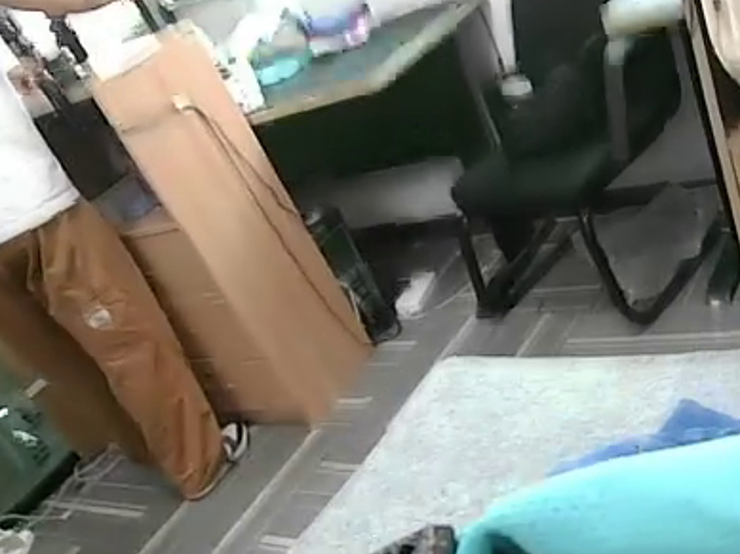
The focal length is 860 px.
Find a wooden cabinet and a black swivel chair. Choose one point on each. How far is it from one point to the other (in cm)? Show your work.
Wooden cabinet: at (231, 227), depth ~ 208.5 cm
Black swivel chair: at (564, 181), depth ~ 194.3 cm
Difference across the image ~ 79.2 cm
Depth difference = 208.5 - 194.3 = 14.2 cm
Total distance = sqrt(difference across the image**2 + depth difference**2) = sqrt(79.2**2 + 14.2**2) = 80.5 cm
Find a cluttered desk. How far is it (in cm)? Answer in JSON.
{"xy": [375, 48], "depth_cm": 221.5}
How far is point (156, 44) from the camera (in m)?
1.905
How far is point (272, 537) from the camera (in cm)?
202.6
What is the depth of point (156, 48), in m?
1.901
